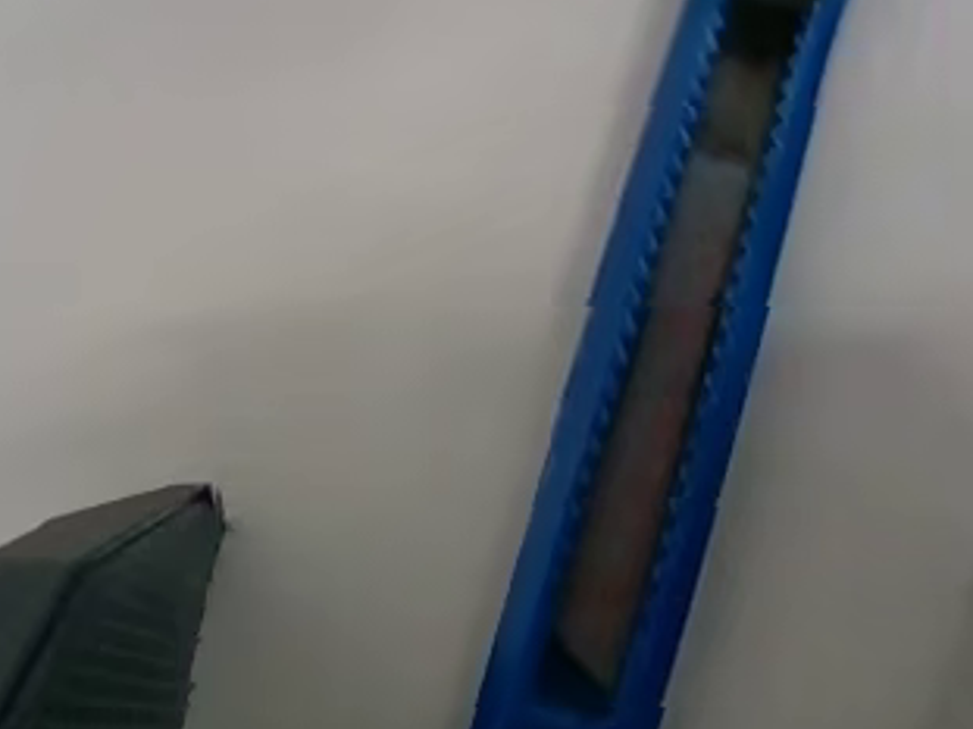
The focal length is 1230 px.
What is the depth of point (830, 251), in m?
0.106
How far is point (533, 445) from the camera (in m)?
0.103
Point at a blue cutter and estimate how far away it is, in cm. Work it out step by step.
Position in the image: (567, 714)
Edges: (595, 282), (761, 327)
Size in the image = sqrt((761 - 595)^2 + (327 - 282)^2) = 172 px
Actual size: about 1.4 cm
Depth = focal length * actual size / size in the image = 1230 * 1.4 / 172 = 10.0 cm
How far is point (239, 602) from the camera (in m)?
0.100
